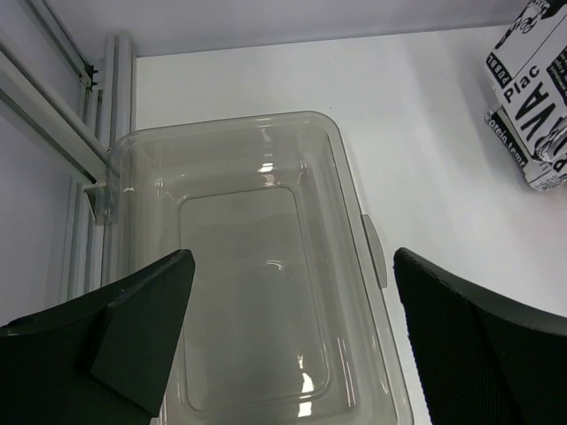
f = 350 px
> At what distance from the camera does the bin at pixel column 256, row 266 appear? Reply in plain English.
Around 19.0 in.
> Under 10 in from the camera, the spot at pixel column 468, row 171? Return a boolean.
false
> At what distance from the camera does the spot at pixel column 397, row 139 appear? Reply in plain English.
22.5 in or so.
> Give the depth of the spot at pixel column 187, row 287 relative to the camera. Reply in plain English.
Estimated at 5.7 in.
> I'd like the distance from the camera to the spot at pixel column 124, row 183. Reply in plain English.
The spot at pixel column 124, row 183 sits about 19.1 in away.
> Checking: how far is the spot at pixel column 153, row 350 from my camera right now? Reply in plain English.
4.3 in from the camera.
